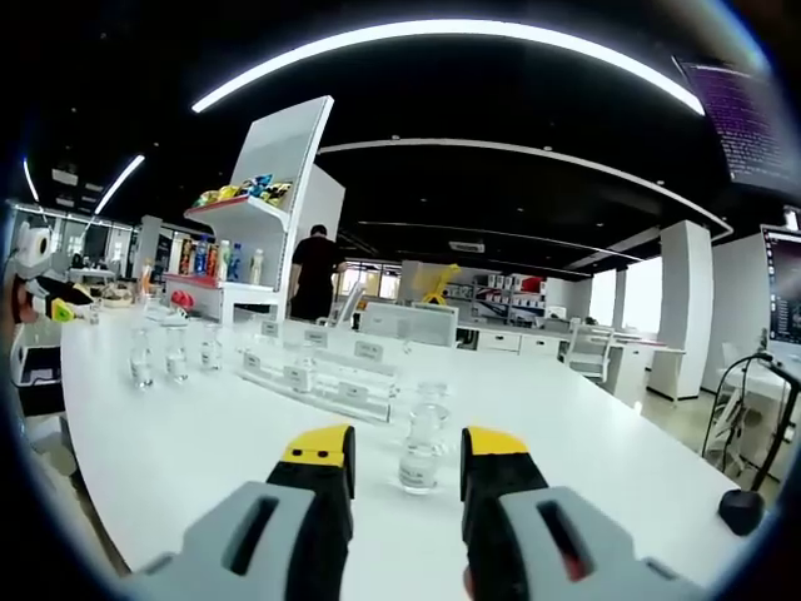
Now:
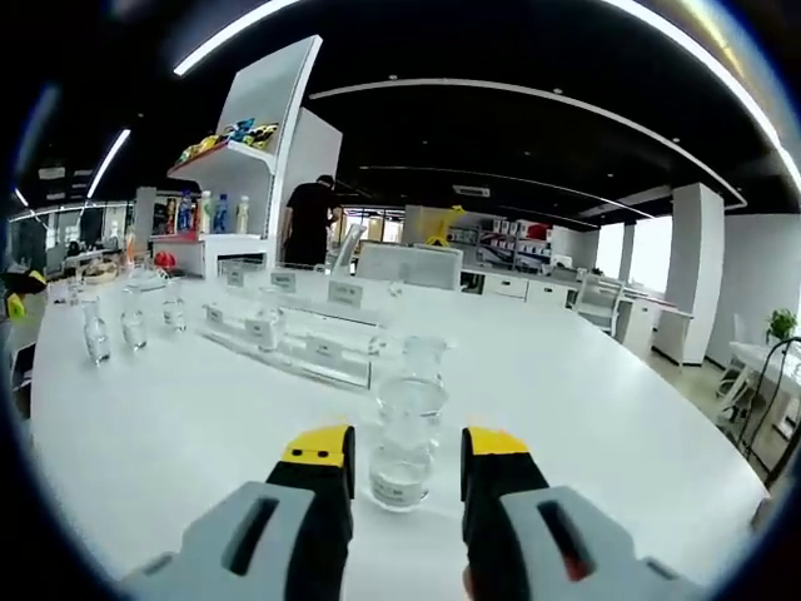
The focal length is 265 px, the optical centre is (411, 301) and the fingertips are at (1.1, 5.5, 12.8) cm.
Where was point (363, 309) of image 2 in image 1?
[384, 364]
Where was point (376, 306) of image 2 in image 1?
[393, 361]
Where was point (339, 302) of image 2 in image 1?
[364, 357]
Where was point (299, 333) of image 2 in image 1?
[331, 380]
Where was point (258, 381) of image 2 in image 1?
[298, 415]
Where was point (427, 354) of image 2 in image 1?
[435, 394]
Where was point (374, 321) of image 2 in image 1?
[392, 372]
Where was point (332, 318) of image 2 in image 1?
[357, 369]
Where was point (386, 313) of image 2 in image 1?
[401, 367]
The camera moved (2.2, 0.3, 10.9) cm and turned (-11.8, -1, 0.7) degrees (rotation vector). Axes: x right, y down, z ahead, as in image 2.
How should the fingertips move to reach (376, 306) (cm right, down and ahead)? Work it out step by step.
Same point in image 1: (393, 361)
Lens distortion: small
Corrected for the turn = (393, 361) rotated by (11.8, 1, -0.7) degrees = (398, 306)
Disparity in x = 398 - 376 = 22 px
Pixels from centre = 398 - 411 = -13 px
Depth = (focal length * move right - pixels from centre * move ahead) / disparity = (265 * 2.2 - (-13) * 10.9) / 22 = (583 - (-141.7)) / 22 = 724.7 / 22 = 32.9 cm
Right of the camera = (x - centre x) * depth / focal length = (376 - 411) * 32.9 / 265 = -4.3 cm
Down from the camera = (y - centre y) * depth / focal length = (306 - 301) * 32.9 / 265 = 0.6 cm
From the fingertips = (right, down, depth) - fingertips = (-4.3, 0.6, 32.9) - (1.1, 5.5, 12.8) = (-5.4, -4.9, 20.1) cm
Between the fingers? no
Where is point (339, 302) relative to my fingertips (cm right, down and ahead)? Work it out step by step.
Same point in image 1: (364, 357)
Lens distortion: small
Corrected for the turn = (364, 357) rotated by (11.8, 1, -0.7) degrees = (370, 302)
Disparity in x = 370 - 339 = 31 px
Pixels from centre = 370 - 411 = -41 px
Depth = (focal length * move right - pixels from centre * move ahead) / disparity = (265 * 2.2 - (-41) * 10.9) / 31 = (583 - (-446.9)) / 31 = 1029.9 / 31 = 33.2 cm
Right of the camera ~ -9.2 cm
Down from the camera ~ 0.1 cm
From the fingertips = (right, down, depth) - fingertips = (-9.2, 0.1, 33.2) - (1.1, 5.5, 12.8) = (-10.3, -5.4, 20.4) cm
Between the fingers? no
